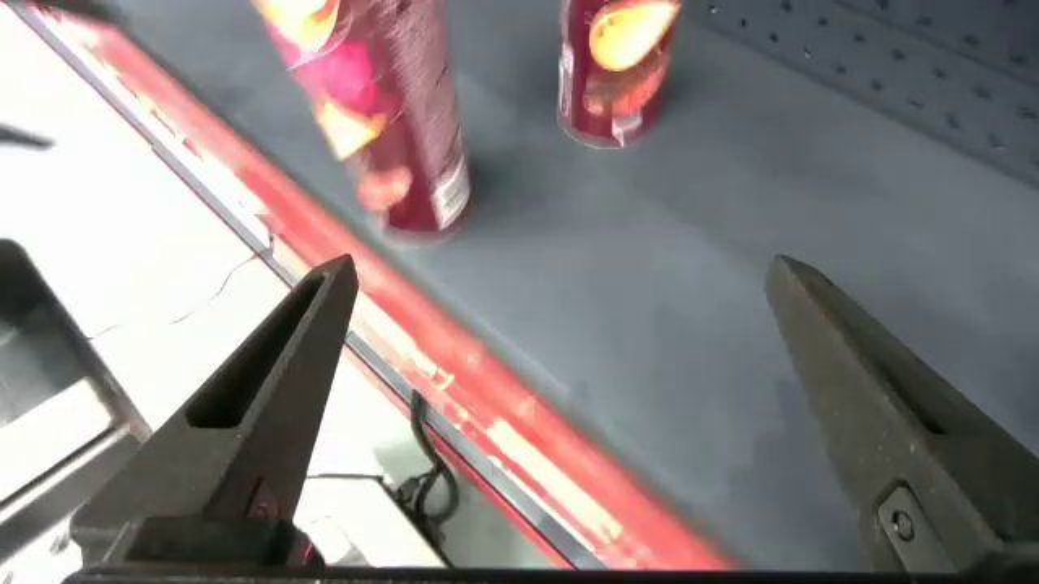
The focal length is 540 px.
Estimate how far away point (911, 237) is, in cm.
31.5
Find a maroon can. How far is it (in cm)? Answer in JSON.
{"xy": [619, 31], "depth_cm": 27.5}
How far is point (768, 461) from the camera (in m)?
0.257
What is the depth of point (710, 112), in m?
0.367
